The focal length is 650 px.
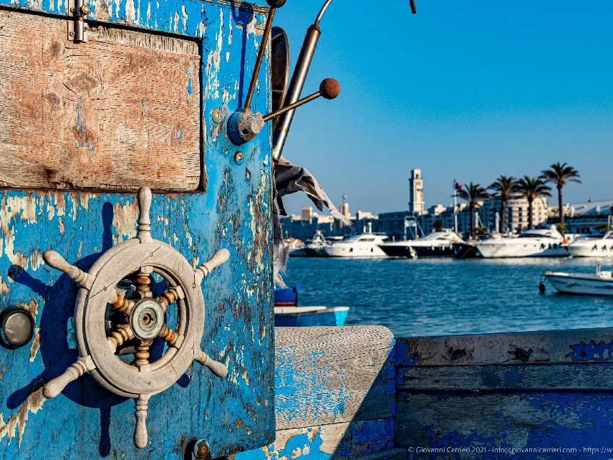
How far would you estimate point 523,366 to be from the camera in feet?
10.5

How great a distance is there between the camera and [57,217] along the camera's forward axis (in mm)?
2271

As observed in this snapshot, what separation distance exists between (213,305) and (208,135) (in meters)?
0.67

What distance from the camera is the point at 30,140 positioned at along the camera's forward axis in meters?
2.26

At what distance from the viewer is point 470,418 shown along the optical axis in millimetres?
3266

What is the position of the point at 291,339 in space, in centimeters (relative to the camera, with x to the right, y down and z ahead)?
(-7, 54, 319)

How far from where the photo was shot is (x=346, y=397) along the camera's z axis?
3218 millimetres

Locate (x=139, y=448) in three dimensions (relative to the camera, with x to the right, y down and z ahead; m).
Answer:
(-0.62, 0.81, 2.41)

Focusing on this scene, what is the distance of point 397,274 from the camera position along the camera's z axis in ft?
195

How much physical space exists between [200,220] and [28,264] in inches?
25.6

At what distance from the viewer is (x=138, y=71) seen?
245cm

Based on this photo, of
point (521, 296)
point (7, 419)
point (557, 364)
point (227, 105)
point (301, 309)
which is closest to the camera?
point (7, 419)

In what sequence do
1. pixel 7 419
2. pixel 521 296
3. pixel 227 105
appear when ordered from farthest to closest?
pixel 521 296
pixel 227 105
pixel 7 419

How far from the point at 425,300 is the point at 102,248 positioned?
116 ft

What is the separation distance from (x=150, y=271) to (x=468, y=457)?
1.95 meters

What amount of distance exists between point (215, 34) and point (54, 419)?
1.58m

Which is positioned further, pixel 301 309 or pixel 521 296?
pixel 521 296

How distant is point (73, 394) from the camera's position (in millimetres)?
2316

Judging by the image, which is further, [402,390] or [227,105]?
[402,390]

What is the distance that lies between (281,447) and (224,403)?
56cm

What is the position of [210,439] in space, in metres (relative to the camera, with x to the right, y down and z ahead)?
(-0.38, 0.83, 2.58)

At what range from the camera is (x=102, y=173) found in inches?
93.5
